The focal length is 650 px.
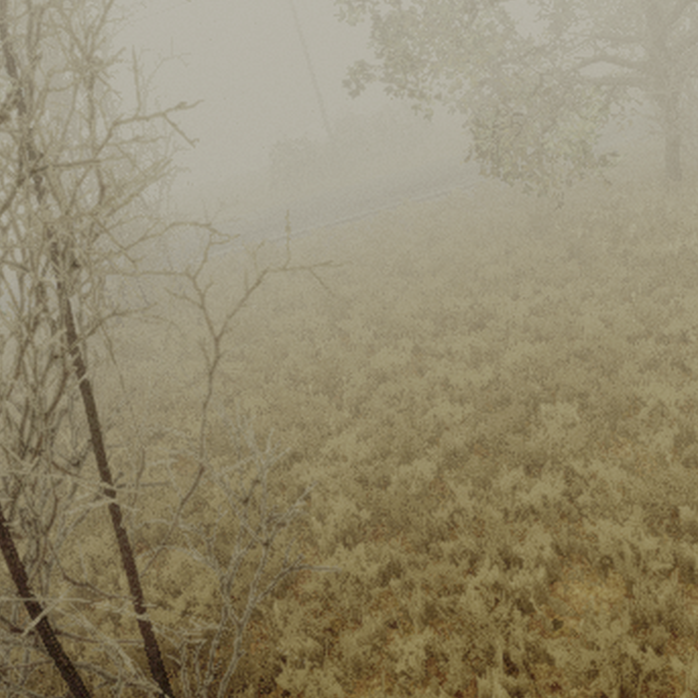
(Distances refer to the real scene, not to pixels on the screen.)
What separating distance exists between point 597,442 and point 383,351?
398 cm

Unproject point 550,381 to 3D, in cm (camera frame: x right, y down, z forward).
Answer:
(268, 40, 854)

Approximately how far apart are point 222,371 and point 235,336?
0.78 m

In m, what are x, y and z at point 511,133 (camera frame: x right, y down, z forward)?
(3.48, -4.61, 13.15)

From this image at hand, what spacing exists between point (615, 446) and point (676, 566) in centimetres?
193

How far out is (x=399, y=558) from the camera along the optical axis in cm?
683

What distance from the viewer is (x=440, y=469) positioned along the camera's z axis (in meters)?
8.26

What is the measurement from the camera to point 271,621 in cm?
681

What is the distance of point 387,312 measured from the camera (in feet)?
41.8

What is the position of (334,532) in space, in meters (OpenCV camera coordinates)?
(-0.12, 1.92, 7.38)

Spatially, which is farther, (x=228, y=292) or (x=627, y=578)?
(x=228, y=292)

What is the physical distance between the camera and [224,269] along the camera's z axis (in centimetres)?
2004

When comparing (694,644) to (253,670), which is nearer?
(694,644)

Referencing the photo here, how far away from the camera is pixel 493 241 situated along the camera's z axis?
51.8 feet

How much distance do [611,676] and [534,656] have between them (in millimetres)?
938

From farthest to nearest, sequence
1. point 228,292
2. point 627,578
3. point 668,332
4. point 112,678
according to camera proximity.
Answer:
point 228,292 > point 668,332 > point 627,578 > point 112,678

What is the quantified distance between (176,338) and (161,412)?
13.6 ft

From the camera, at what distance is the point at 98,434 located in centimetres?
525

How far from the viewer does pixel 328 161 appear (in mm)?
34001

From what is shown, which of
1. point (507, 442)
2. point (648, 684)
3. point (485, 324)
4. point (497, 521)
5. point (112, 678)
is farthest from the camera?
point (485, 324)

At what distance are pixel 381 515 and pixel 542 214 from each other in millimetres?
10558

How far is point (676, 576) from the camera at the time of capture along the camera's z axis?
5.47 meters

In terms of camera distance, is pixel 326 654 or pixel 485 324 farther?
pixel 485 324
